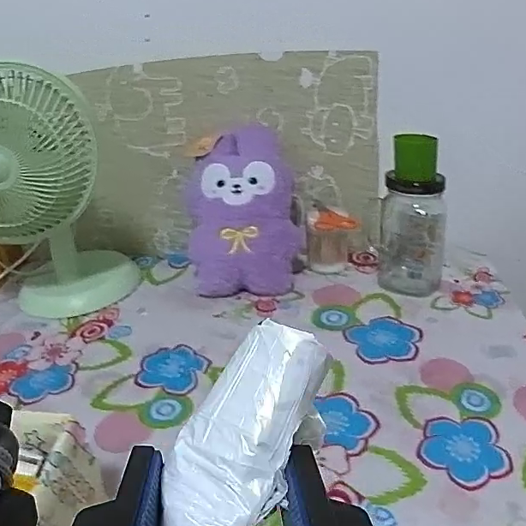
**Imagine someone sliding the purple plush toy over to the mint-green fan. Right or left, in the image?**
Left

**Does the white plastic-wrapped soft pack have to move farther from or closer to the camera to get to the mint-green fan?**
Farther

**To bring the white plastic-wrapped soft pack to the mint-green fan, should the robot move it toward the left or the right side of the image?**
Left

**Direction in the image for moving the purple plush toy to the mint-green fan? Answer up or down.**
Up

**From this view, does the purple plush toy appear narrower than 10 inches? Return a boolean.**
True

